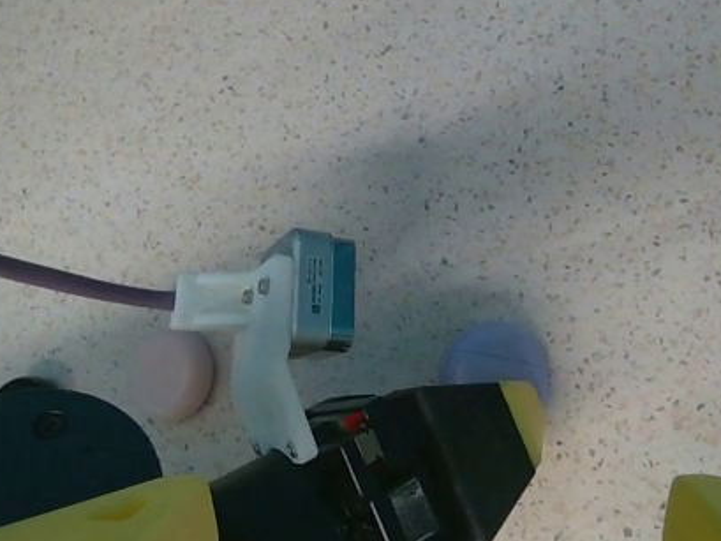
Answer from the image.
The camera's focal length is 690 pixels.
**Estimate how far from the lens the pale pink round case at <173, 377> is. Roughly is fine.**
376 mm

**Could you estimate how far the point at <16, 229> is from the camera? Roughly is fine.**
485 mm

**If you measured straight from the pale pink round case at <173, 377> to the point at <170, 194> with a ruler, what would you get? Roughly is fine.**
116 mm

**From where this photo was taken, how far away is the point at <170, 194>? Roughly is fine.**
429 mm

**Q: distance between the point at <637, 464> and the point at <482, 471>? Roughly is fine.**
87 mm

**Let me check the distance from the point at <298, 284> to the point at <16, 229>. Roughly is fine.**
330 mm

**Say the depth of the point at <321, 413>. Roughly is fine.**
249 mm

